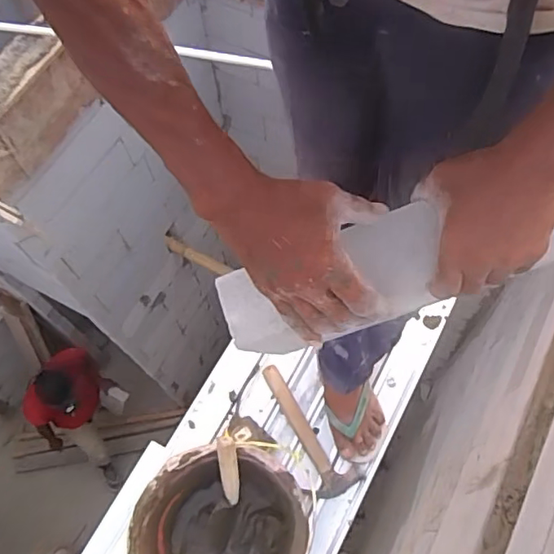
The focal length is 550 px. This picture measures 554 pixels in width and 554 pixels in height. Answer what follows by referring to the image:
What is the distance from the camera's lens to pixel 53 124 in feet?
6.155

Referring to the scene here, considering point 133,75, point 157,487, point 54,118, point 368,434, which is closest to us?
point 133,75

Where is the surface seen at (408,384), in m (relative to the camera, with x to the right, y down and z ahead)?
(0.275, 0.224, 1.150)

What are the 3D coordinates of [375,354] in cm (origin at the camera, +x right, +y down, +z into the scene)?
(17.3, 13.6, 96.0)

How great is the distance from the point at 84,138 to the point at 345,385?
1517 millimetres

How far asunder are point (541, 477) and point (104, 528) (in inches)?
33.61

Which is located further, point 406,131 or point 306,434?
point 306,434

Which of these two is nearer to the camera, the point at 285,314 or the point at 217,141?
the point at 217,141

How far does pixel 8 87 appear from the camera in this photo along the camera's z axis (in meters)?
1.631

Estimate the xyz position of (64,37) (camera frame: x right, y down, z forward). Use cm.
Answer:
(-15.7, -17.7, 40.9)

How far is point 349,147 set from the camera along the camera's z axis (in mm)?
701

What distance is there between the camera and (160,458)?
1.147 meters

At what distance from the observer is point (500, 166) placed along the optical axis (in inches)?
17.01

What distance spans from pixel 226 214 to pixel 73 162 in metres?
1.826

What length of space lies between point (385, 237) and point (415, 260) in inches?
1.36

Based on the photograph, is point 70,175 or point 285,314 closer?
point 285,314

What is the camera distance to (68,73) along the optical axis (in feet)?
5.477

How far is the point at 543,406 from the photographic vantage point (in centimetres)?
119.5

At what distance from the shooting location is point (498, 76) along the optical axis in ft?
1.502

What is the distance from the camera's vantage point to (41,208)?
6.430ft

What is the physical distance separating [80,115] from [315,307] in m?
1.790

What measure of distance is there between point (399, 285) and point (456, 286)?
49 mm

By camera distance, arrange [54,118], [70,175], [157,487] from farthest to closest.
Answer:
[70,175] → [54,118] → [157,487]
